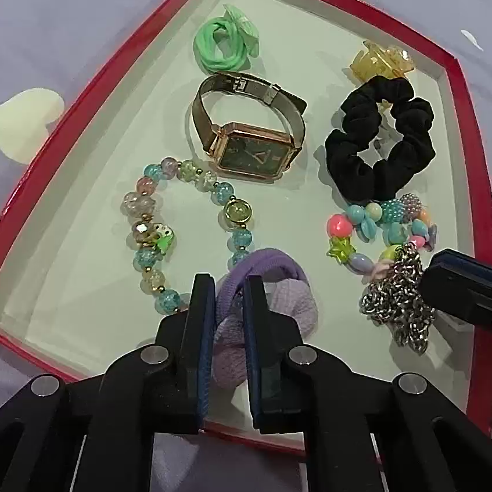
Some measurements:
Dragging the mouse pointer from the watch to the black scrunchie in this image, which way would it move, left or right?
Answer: right
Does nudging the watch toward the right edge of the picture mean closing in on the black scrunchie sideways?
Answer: yes
